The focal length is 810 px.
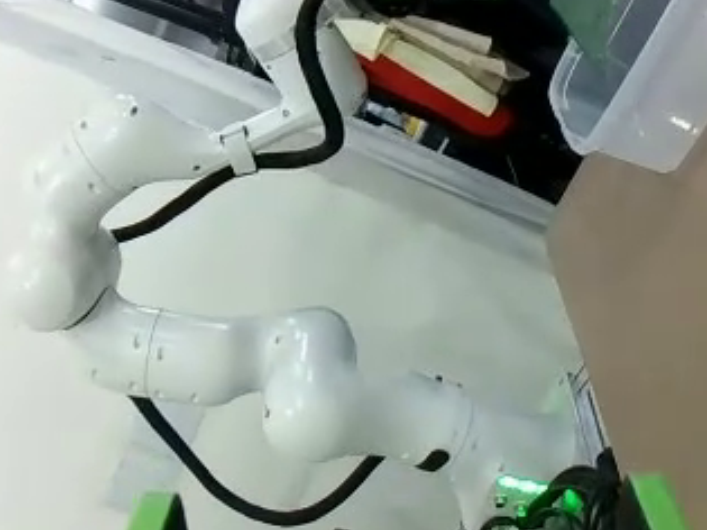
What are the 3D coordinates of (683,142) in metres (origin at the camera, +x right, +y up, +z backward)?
(0.306, 0.115, -0.705)

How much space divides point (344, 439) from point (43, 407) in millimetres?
1738

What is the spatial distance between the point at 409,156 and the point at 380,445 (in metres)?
1.43

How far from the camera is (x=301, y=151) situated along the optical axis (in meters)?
0.89

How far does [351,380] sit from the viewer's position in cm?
93.1

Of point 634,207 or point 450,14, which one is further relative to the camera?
point 450,14

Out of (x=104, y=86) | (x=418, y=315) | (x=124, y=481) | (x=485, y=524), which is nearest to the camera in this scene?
(x=485, y=524)

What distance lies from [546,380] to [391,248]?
58.8 cm

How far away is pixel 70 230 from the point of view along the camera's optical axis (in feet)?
2.88

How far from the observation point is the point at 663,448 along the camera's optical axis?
58.5 cm

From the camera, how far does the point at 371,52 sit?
190.9cm

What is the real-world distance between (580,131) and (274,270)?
55.31 inches

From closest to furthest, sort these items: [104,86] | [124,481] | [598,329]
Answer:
[598,329], [104,86], [124,481]

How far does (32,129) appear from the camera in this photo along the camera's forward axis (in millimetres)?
1946

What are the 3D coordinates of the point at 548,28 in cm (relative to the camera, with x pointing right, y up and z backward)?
(47.2, 57.9, -187.8)

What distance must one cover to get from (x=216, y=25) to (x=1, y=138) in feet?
2.15

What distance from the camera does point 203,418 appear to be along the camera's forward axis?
2186mm

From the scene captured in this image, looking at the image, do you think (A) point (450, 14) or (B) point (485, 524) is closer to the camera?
(B) point (485, 524)

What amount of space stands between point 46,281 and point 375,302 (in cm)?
132.1

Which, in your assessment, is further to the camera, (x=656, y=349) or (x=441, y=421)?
(x=441, y=421)

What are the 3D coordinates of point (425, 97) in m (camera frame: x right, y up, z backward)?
(0.187, 0.440, -2.096)

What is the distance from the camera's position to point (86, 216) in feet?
2.90

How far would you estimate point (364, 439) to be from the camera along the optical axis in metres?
0.93
